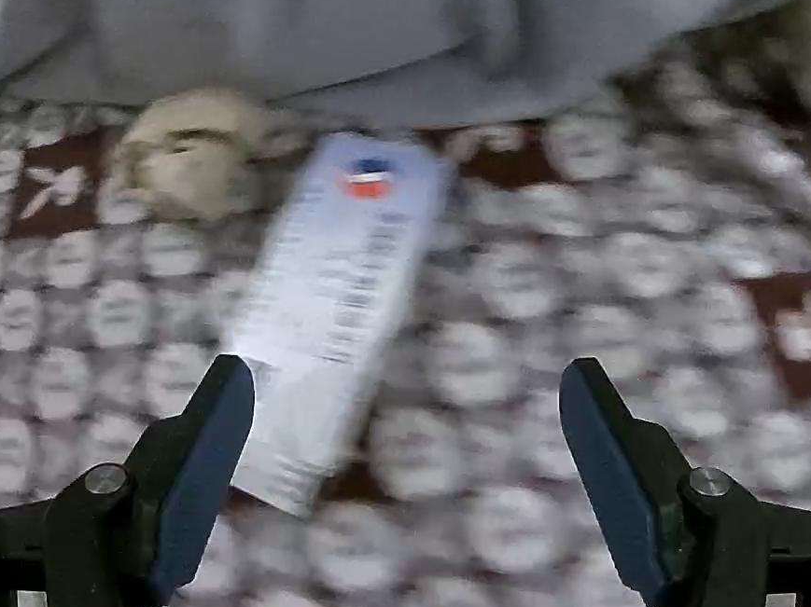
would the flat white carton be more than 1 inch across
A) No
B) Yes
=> B
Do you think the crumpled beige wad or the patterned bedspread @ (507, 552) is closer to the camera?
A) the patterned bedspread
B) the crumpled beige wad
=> A
